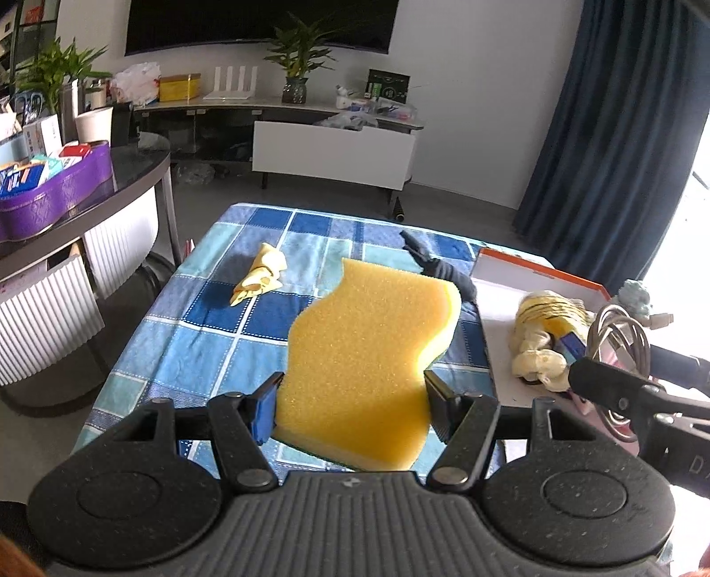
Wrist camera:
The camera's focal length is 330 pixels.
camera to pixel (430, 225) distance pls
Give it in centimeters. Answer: 145
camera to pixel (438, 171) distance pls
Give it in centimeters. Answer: 160
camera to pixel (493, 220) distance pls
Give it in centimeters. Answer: 164
